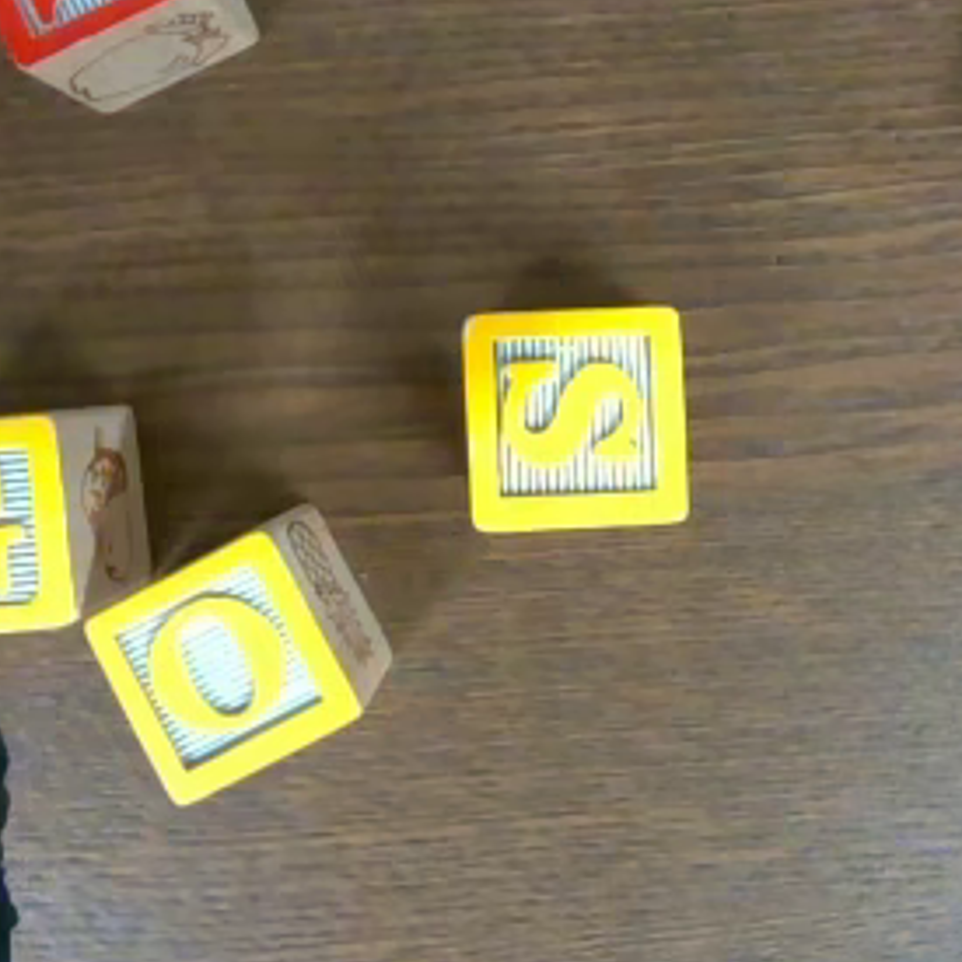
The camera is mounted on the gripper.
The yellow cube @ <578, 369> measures thirty millimetres across.
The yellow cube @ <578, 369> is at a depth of one hundred sixty-one millimetres.
